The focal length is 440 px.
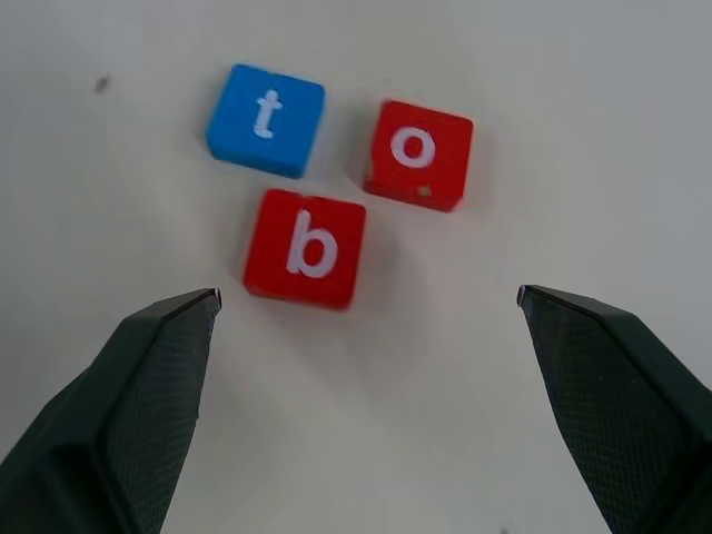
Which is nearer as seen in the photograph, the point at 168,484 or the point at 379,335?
the point at 168,484

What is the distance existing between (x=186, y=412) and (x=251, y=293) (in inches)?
2.09

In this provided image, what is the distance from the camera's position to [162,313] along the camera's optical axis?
0.080m

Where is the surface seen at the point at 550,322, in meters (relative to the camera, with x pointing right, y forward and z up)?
(0.042, 0.091, -0.012)

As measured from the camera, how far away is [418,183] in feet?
0.453

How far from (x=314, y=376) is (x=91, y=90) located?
128mm

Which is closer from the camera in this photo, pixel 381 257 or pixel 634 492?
pixel 634 492

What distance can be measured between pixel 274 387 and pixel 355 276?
0.132 feet

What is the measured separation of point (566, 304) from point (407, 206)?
2.81 inches

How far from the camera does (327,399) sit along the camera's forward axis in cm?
12.9

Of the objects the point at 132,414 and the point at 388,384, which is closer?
the point at 132,414

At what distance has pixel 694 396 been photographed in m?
0.061

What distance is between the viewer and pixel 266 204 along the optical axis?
13.2 centimetres

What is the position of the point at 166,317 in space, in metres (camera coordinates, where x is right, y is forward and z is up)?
(-0.032, 0.078, -0.009)

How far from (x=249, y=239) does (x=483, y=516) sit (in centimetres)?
10.6

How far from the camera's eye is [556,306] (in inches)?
3.50

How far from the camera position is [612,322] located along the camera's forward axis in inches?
2.90

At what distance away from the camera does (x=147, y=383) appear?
0.065 metres

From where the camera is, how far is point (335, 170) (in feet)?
0.489

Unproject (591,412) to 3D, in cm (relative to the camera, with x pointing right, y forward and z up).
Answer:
(4.1, 7.4, -2.5)

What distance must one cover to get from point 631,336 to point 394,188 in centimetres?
8.3
